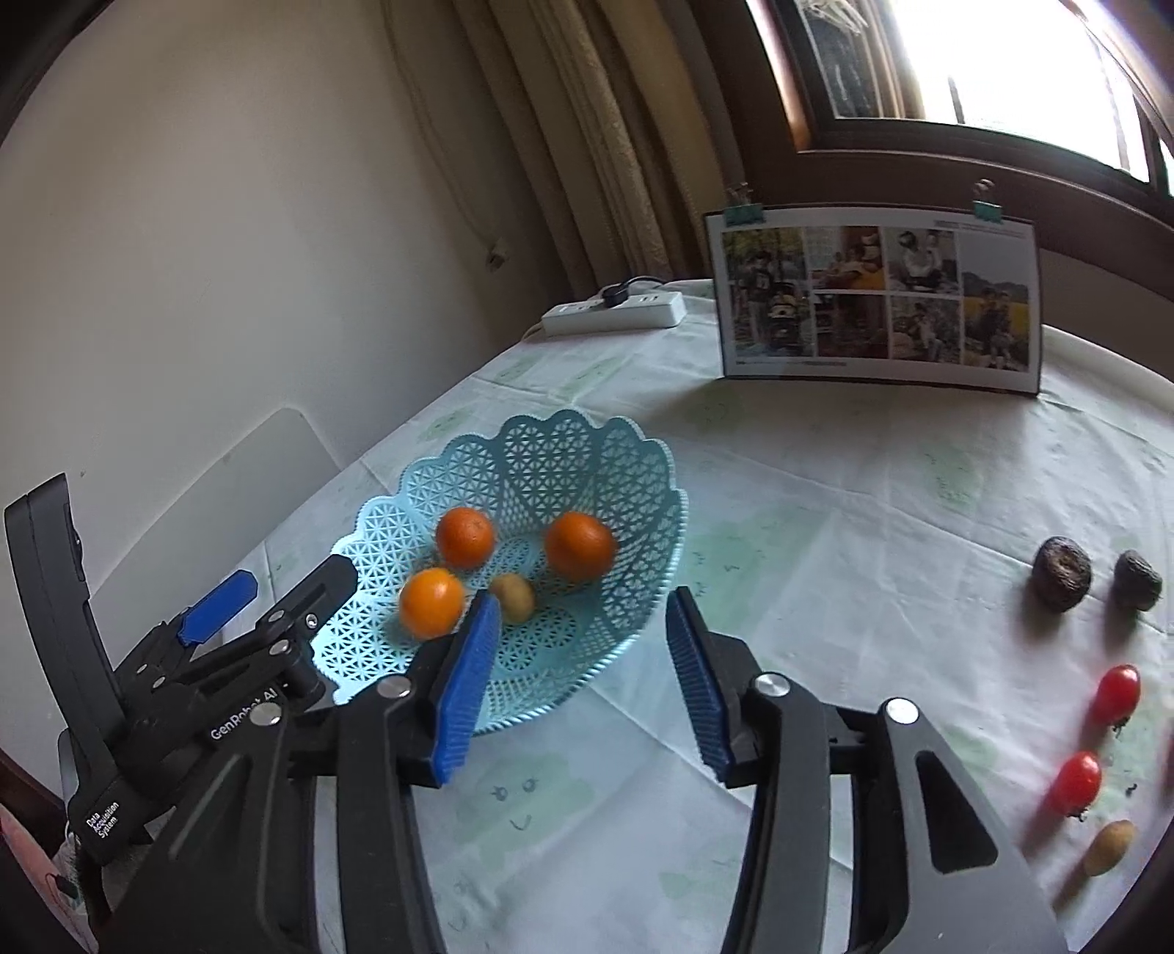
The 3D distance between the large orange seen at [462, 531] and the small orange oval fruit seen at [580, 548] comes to 3.3 inches.
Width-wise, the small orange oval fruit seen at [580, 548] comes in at 1.5 inches.
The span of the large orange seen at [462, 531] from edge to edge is 1.5 inches.
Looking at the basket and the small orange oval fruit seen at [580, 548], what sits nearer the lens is the small orange oval fruit.
